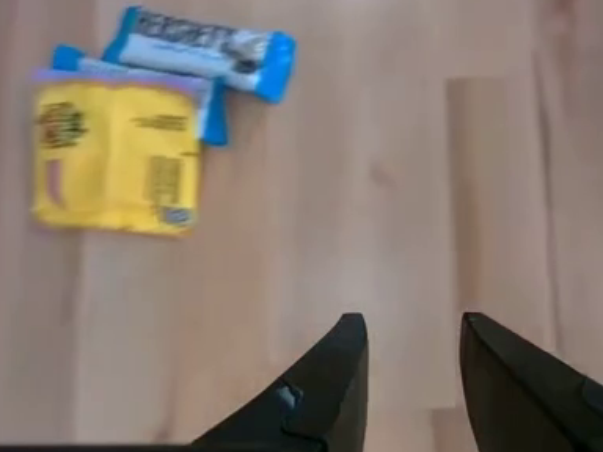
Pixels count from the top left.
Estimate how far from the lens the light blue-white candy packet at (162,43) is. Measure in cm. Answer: The light blue-white candy packet at (162,43) sits about 24.6 cm away.
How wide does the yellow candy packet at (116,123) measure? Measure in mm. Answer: That'd be about 77 mm.
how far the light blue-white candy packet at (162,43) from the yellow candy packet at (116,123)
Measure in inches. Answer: It comes to 1.8 in.
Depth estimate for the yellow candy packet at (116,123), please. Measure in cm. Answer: Looks like 23.8 cm.
